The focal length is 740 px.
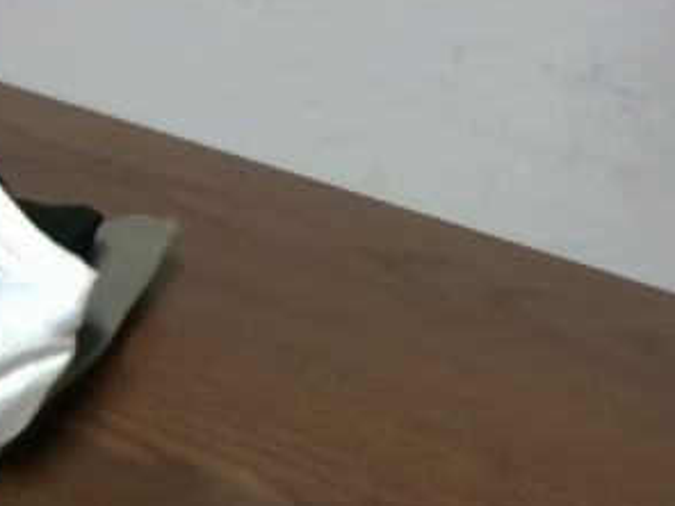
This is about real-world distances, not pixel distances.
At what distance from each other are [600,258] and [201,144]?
0.35 meters

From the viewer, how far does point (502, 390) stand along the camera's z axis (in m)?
0.43

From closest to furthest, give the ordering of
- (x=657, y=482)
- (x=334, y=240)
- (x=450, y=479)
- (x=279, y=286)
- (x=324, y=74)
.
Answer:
(x=450, y=479), (x=657, y=482), (x=279, y=286), (x=334, y=240), (x=324, y=74)

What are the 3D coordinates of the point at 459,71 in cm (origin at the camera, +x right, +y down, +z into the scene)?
(9.3, -13.6, 56.8)

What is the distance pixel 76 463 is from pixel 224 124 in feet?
1.22

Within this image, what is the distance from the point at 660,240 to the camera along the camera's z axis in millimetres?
593

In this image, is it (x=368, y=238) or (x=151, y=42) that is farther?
(x=151, y=42)

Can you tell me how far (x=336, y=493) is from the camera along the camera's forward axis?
32.7 cm

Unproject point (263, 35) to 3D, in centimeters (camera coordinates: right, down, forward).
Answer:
(-5.6, -16.6, 58.7)

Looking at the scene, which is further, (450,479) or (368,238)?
(368,238)

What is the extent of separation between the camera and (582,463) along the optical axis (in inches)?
15.21

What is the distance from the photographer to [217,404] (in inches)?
14.17

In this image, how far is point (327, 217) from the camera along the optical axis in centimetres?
57.4

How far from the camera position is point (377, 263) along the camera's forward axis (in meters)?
0.53

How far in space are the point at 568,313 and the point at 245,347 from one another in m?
0.26

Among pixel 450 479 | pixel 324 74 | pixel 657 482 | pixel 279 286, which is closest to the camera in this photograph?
pixel 450 479

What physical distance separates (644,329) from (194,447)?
363 mm

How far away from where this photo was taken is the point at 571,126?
0.57 metres

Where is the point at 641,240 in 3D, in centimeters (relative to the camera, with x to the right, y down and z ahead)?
(24.9, -1.0, 59.6)

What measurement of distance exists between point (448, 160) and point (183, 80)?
0.22m

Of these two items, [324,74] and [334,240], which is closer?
[334,240]

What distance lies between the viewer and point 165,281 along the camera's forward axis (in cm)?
44.4

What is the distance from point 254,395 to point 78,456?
0.303ft
